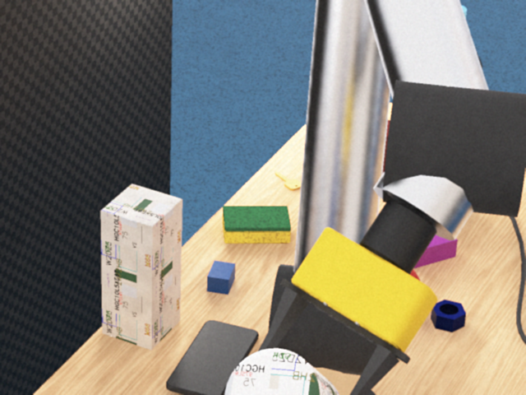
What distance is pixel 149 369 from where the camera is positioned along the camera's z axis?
6.363 ft

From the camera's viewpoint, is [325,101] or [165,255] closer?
[325,101]

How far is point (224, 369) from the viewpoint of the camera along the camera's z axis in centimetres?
193.1

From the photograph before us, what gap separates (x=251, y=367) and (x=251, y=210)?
0.853 meters

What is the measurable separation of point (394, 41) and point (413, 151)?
13.0 centimetres

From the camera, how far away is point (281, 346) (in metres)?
1.731

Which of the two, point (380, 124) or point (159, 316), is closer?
point (380, 124)

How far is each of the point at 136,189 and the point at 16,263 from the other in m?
0.526

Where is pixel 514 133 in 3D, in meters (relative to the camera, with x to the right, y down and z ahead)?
(0.213, -0.054, 1.378)

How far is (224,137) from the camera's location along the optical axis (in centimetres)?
387.0

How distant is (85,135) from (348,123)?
3.029 feet

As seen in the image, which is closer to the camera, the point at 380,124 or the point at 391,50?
the point at 391,50

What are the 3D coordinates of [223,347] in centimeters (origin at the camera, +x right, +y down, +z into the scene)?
(-4.7, 18.2, 196.8)

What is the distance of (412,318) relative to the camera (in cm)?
138.0

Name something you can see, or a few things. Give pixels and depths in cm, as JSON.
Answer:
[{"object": "sponge", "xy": [256, 225], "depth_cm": 217.6}, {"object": "phone", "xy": [212, 359], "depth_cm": 194.8}]

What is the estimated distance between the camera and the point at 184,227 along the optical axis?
352.2 cm

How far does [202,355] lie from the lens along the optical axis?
6.410ft

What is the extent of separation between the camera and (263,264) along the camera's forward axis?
84.34 inches
